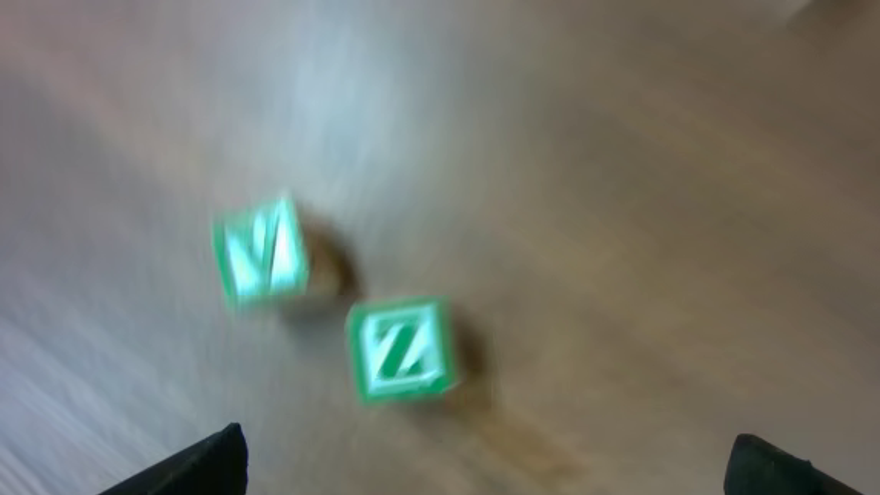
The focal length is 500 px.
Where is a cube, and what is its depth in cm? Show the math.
Pixel: (401, 345)
Edge pixels: (351, 355), (452, 344)
Size in pixels = sqrt((452 - 351)^2 + (355 - 344)^2) = 102 px
Physical size: about 3.1 cm
Depth = focal length * physical size / size in pixels = 500 * 3.1 / 102 = 15.2 cm
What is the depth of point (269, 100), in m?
0.198
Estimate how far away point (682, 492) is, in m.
0.171
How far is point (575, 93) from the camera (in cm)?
18.8
